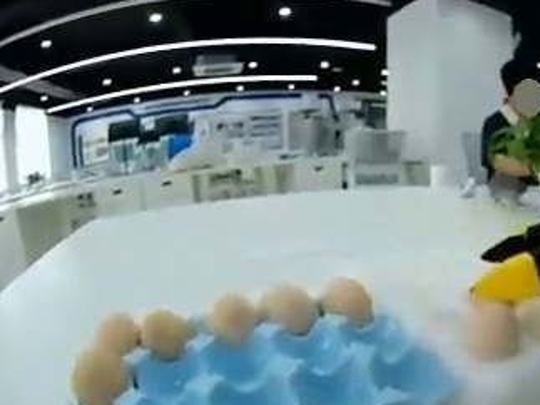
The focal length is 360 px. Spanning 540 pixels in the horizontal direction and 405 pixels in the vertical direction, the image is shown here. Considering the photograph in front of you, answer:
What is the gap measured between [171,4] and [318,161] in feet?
9.633

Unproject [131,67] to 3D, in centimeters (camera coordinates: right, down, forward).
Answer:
(-266.0, -252.6, 592.2)

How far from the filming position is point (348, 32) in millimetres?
5049

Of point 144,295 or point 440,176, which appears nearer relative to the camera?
point 144,295

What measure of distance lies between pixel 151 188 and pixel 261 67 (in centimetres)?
435.1

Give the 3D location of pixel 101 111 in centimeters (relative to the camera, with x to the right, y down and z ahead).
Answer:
(-330.6, -183.6, 616.5)

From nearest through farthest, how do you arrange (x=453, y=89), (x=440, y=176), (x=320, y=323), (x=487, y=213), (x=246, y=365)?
(x=246, y=365), (x=320, y=323), (x=487, y=213), (x=440, y=176), (x=453, y=89)

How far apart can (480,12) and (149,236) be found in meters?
4.058

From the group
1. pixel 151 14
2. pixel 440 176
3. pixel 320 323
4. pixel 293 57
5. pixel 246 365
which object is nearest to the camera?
pixel 246 365

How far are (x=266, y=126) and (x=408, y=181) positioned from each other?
12.591 feet

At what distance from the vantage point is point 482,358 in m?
0.175

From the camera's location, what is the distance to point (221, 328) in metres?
0.234

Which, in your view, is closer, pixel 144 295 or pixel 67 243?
pixel 144 295

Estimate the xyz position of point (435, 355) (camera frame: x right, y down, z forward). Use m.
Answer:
(0.103, 0.096, 0.191)

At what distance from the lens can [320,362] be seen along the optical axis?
0.692ft

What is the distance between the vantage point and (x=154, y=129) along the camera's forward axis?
5633 millimetres

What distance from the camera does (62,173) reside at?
20.012ft

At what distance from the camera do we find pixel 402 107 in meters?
3.809

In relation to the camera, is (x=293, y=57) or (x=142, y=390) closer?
(x=142, y=390)

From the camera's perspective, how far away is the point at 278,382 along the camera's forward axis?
183 mm

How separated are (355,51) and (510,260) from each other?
6.322 metres

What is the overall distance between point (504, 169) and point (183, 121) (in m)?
5.409

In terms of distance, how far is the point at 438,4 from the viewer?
300.7 centimetres
